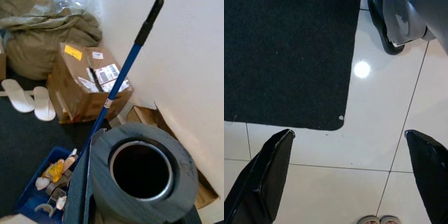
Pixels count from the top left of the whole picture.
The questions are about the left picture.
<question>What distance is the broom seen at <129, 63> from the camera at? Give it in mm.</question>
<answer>Approx. 459 mm</answer>
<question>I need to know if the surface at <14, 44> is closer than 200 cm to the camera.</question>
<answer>Yep</answer>
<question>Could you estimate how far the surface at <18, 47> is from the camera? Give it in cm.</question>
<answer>Approx. 99.2 cm</answer>
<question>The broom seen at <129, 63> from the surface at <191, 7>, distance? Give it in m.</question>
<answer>Approx. 0.438 m</answer>
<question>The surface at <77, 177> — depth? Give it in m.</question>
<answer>Approx. 0.071 m</answer>
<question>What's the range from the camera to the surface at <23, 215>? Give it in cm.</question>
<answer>Approx. 68.2 cm</answer>
